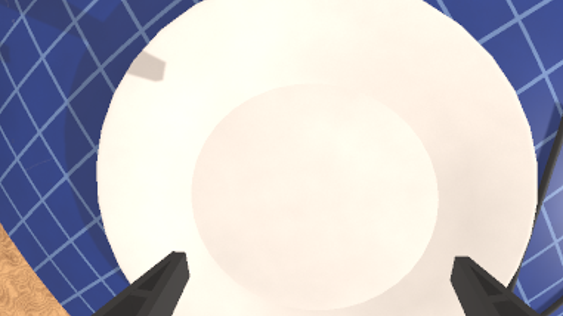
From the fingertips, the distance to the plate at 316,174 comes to 93 millimetres.
